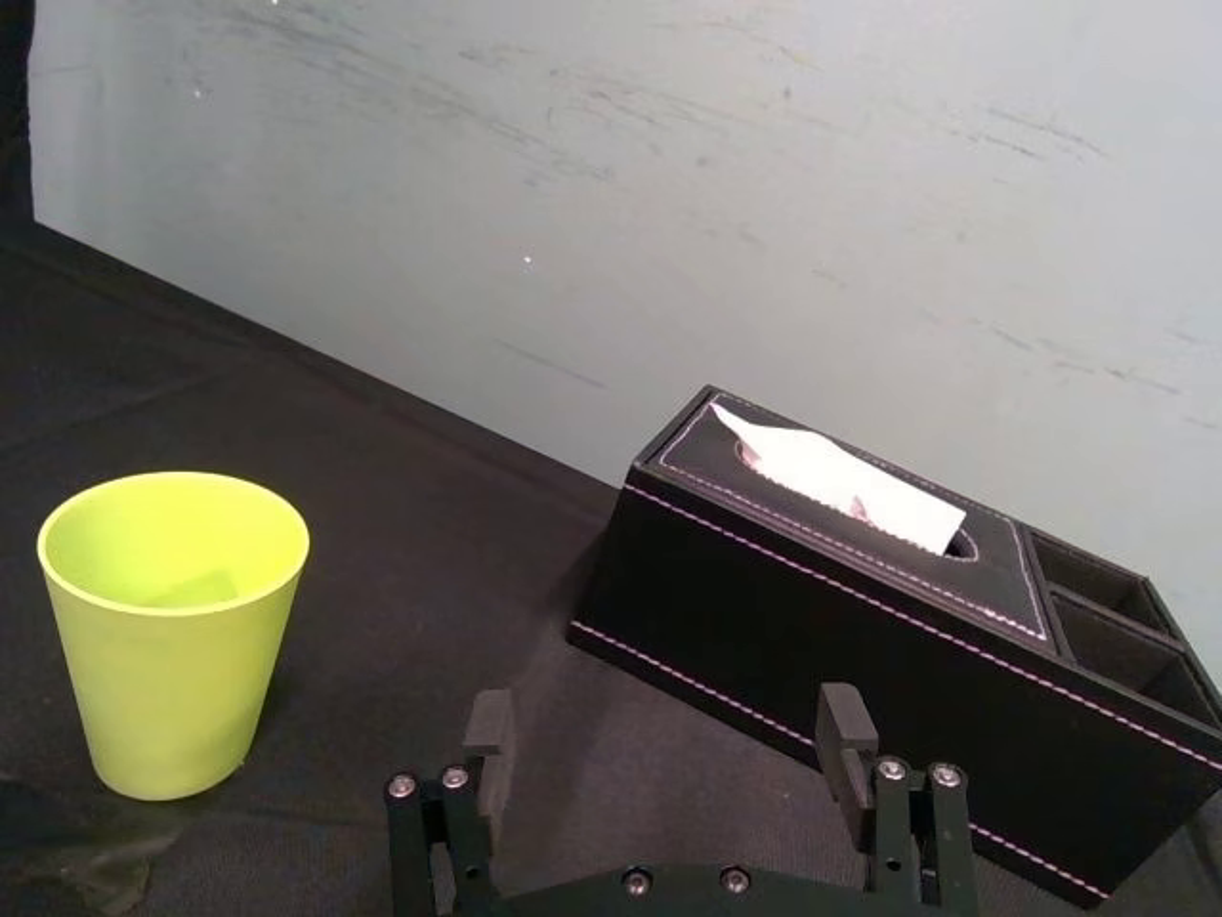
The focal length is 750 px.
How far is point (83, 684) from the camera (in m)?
0.195
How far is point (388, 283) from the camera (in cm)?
77.0
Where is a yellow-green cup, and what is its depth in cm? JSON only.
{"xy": [172, 633], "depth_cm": 17.9}
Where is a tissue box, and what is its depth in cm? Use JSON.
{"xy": [841, 614], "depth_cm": 28.6}
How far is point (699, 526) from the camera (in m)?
0.293
